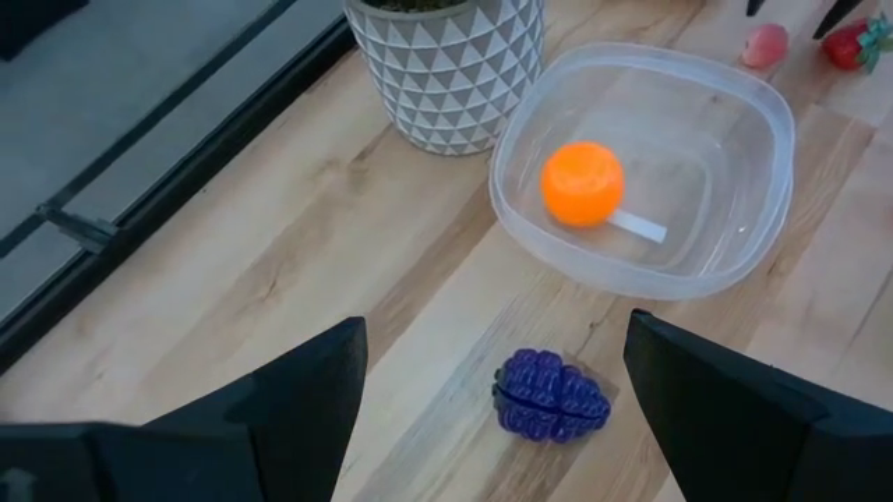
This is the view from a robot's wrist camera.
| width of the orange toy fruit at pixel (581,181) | 2.0 inches. |
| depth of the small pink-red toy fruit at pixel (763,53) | 13.4 inches. |
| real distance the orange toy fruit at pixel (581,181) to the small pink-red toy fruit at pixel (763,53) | 7.9 inches. |
